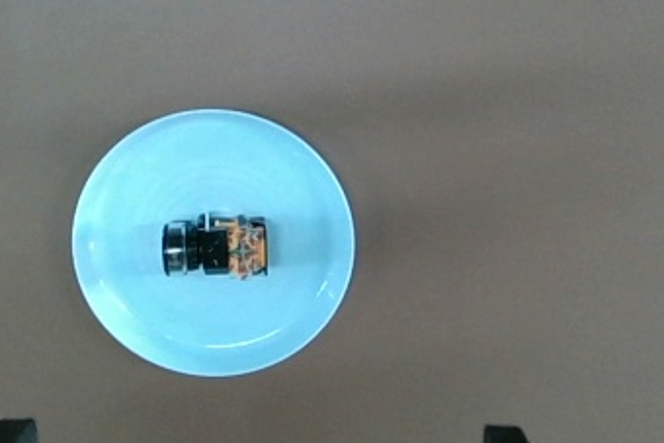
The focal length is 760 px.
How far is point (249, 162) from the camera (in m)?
0.502
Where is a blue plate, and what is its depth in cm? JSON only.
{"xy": [188, 164], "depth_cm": 50.0}
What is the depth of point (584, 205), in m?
0.527
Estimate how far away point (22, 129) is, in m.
0.494
